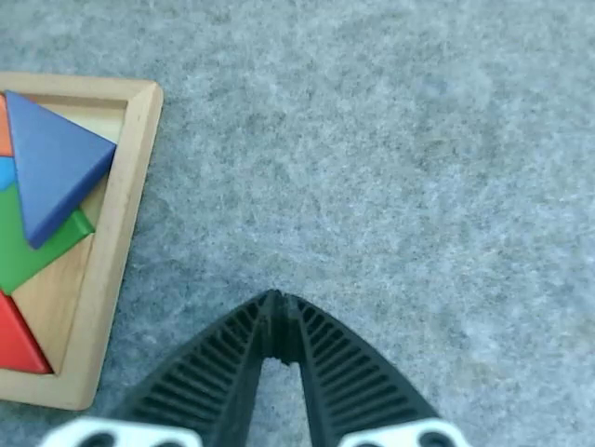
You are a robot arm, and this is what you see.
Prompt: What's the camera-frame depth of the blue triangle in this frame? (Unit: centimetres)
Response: 15.1 cm.

